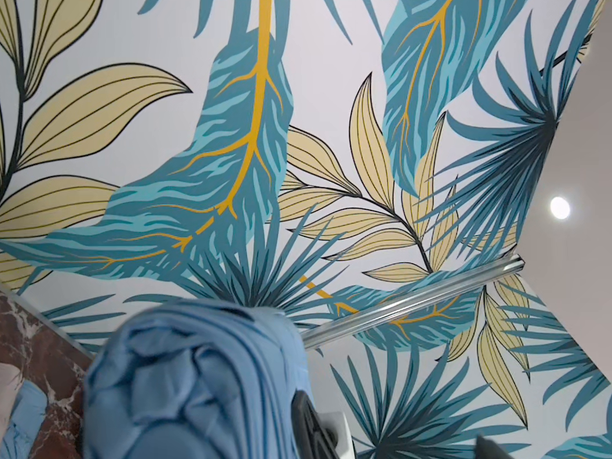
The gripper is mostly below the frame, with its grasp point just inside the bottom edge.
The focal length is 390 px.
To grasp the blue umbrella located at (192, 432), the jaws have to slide left.
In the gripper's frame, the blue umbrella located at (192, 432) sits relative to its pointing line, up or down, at 2.8 cm up.
